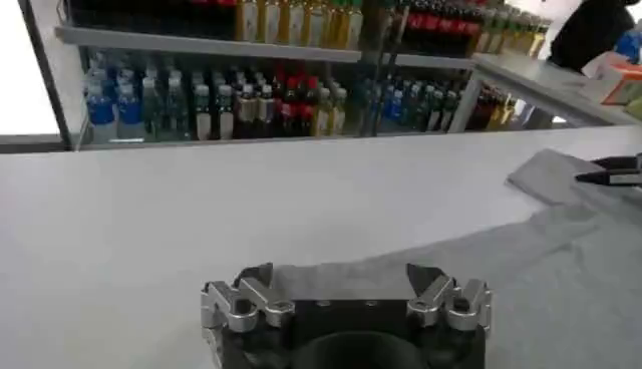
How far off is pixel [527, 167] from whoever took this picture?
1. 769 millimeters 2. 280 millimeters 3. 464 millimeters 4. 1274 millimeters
3. 464 millimeters
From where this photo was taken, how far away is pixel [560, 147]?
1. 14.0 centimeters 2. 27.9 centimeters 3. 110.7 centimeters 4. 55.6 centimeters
4. 55.6 centimeters
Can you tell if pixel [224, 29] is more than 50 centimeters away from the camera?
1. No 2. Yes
2. Yes
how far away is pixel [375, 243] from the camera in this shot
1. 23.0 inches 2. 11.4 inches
2. 11.4 inches
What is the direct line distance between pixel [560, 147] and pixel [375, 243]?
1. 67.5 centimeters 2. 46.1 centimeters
2. 46.1 centimeters
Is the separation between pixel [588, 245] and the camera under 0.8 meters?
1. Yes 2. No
1. Yes
